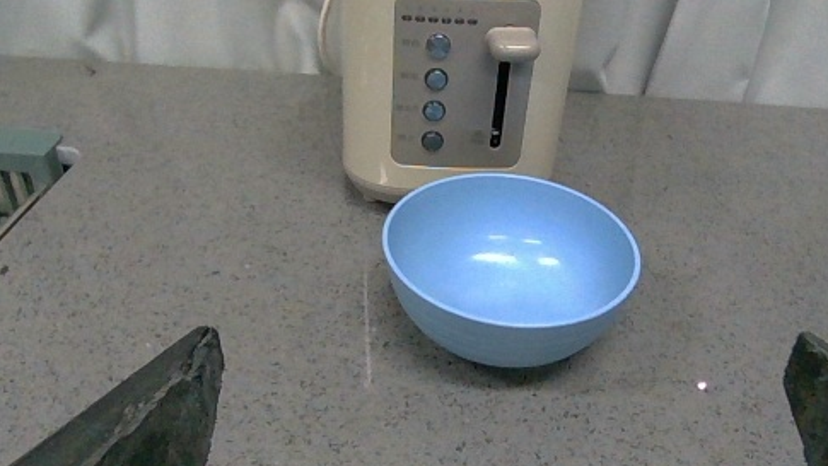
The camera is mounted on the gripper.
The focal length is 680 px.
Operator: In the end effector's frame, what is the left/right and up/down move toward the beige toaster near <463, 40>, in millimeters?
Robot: Right 8 mm and down 41 mm.
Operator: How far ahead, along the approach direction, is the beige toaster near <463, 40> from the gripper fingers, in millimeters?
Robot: About 332 mm.
